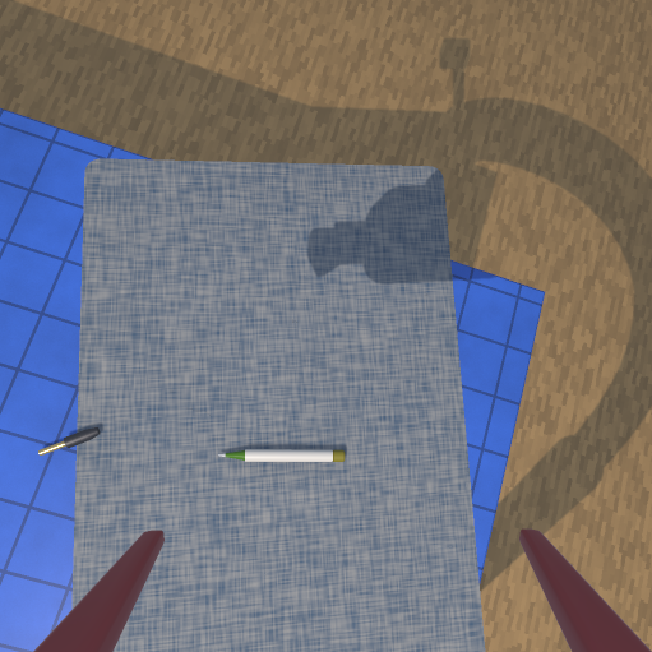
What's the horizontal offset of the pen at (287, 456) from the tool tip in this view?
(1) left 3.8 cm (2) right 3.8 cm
(1) left 3.8 cm
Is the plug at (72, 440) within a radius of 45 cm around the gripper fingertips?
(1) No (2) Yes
(2) Yes
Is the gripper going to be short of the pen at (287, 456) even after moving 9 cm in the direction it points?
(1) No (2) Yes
(2) Yes
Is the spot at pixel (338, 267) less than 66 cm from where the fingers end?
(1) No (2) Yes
(2) Yes
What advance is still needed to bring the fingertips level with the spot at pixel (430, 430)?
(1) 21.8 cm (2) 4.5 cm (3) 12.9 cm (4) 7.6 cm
(1) 21.8 cm
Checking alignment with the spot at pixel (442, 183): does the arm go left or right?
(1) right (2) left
(1) right
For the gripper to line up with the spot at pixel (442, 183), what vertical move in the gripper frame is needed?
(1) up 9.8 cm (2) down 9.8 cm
(1) up 9.8 cm
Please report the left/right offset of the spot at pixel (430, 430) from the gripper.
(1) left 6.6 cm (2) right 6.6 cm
(2) right 6.6 cm
